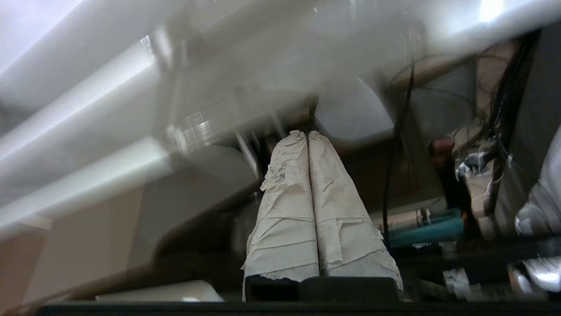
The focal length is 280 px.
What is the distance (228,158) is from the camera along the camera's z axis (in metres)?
0.811

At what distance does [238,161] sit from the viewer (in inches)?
31.68
